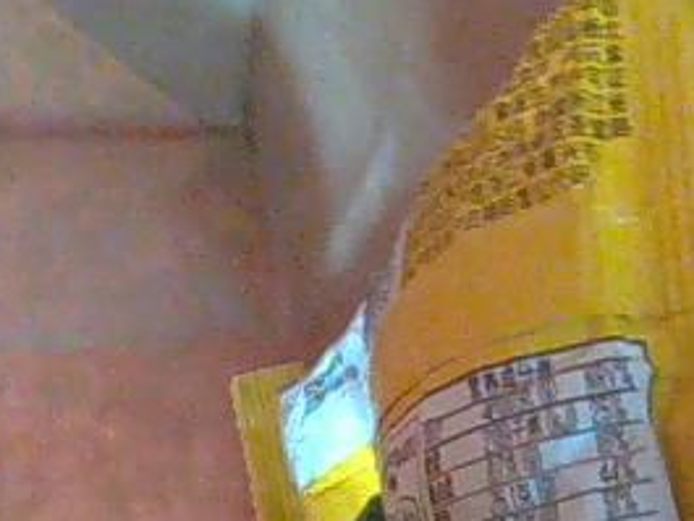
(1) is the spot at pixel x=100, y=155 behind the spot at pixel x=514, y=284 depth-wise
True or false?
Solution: true
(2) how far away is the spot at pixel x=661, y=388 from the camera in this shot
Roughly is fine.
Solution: 8cm
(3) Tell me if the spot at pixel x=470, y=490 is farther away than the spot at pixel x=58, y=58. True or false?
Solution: false
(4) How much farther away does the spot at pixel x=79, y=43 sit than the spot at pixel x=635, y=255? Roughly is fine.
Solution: 17cm
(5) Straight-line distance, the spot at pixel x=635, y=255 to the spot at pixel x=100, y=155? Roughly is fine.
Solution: 18cm
